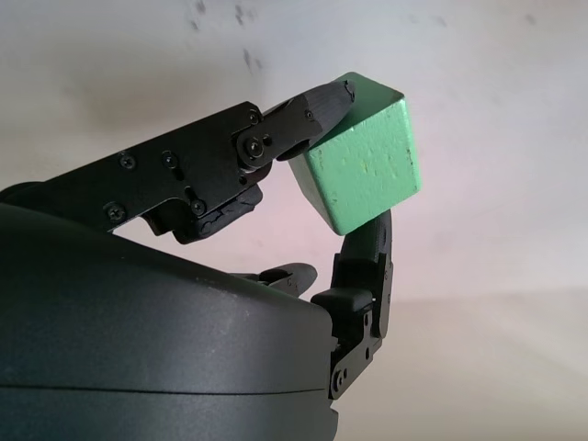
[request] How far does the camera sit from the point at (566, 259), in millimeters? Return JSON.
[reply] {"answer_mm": 472}
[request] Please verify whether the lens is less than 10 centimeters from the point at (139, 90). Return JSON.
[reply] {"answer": false}
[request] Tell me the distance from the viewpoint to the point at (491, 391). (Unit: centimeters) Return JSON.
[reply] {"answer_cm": 56.2}
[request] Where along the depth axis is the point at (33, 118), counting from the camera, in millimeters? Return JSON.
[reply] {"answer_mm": 225}
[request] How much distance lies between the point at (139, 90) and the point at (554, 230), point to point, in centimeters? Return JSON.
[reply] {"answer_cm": 43.0}
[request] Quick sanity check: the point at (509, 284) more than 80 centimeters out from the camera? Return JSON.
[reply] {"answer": false}
